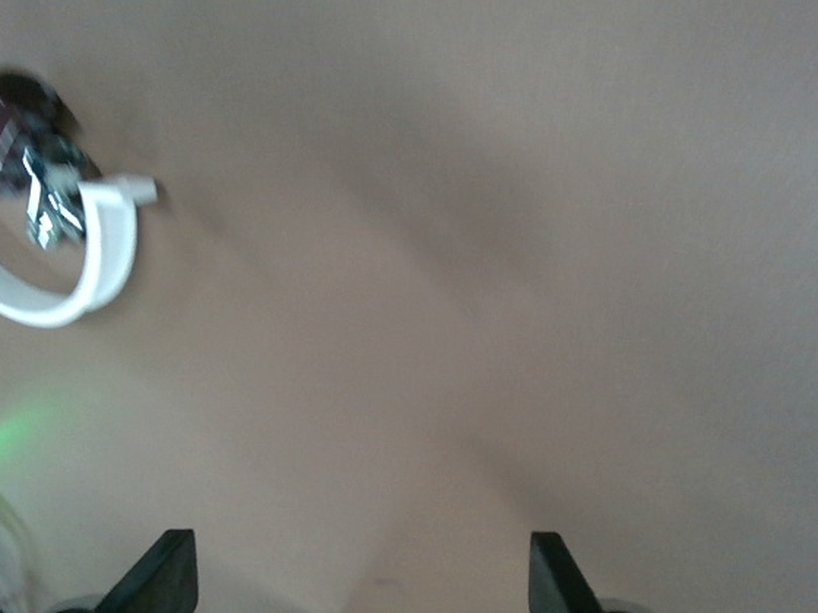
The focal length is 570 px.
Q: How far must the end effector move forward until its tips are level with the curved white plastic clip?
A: 11.2cm
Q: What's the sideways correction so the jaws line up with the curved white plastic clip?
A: 12.6cm to the left
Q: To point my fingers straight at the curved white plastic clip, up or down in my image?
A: up
